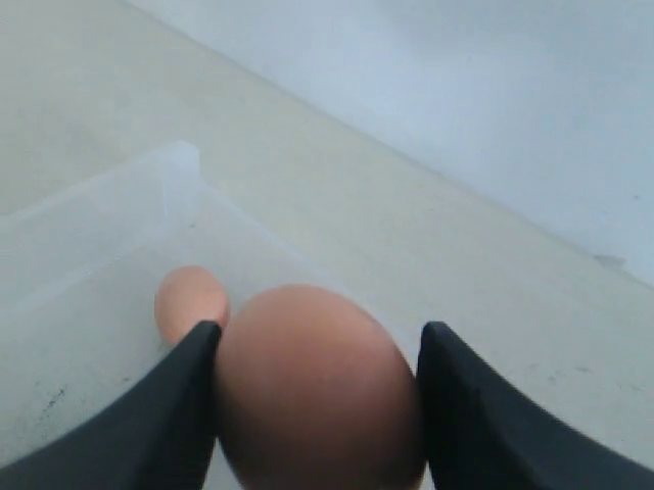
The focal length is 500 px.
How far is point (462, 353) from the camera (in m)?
0.099
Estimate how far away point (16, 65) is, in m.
0.533
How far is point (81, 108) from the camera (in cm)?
49.4
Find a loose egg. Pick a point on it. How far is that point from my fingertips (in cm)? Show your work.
Where the fingertips would meet: pixel (323, 357), depth ≈ 12.0 cm
Loose egg: pixel (189, 302), depth ≈ 29.4 cm
Ahead = object depth - fingertip depth = 29.4 - 12.0 = 17.4 cm
Right of the fingertips ≈ -7.9 cm
Down from the fingertips ≈ 1.4 cm
Straight-line distance = √(ahead² + right² + down²) = √(17.4² + (-7.9)² + 1.4²) = 19.2 cm
